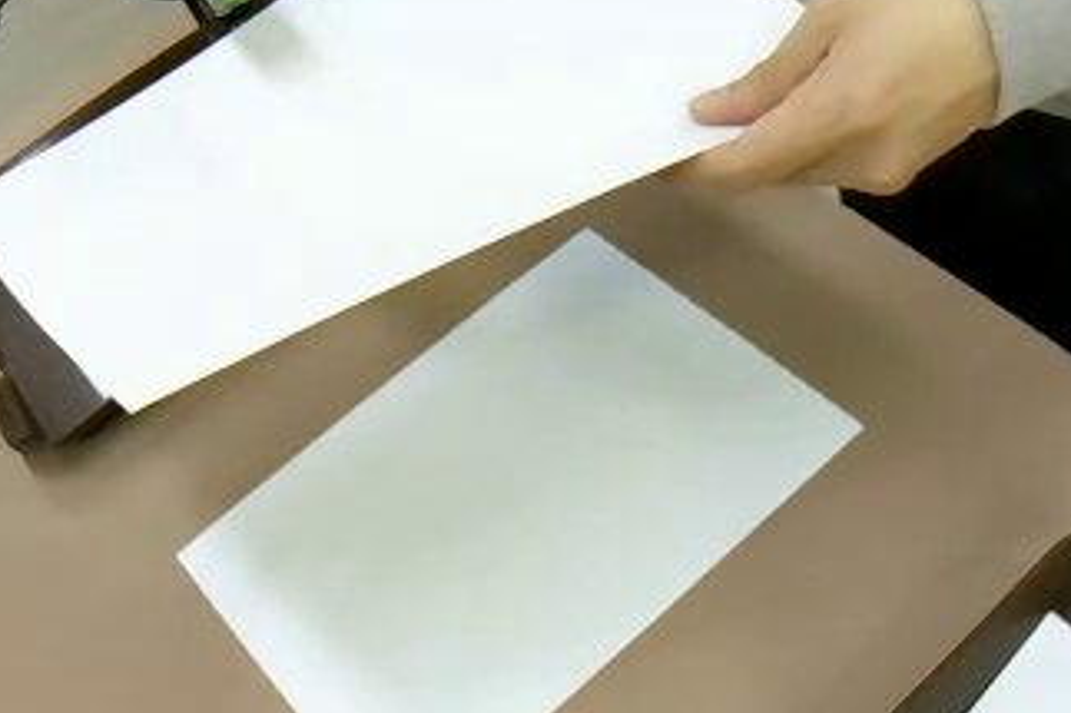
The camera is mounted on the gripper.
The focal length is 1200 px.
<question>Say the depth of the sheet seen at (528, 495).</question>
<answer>23.2 inches</answer>
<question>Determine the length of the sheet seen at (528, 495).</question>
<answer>11.5 inches</answer>
